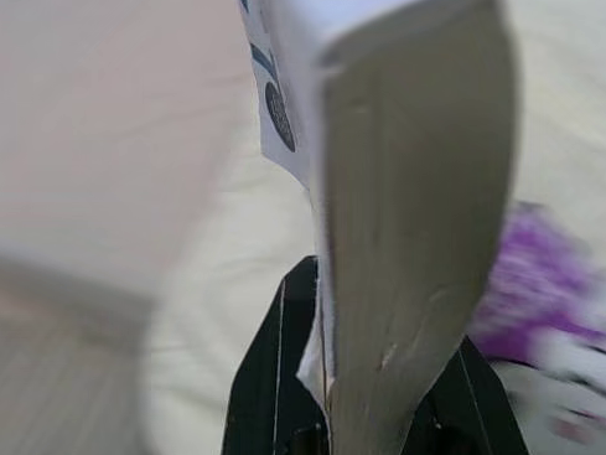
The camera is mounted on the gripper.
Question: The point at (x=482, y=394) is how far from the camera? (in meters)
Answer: Estimated at 0.069 meters.

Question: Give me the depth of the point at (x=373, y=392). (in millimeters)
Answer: About 67 millimeters from the camera.

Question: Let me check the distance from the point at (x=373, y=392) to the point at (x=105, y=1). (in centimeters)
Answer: Roughly 89.3 centimeters in a straight line.

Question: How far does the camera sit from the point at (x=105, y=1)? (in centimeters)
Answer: About 79.9 centimeters.

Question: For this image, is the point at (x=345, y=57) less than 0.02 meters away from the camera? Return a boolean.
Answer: False

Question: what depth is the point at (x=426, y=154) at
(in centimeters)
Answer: Somewhere near 5.2 centimeters.

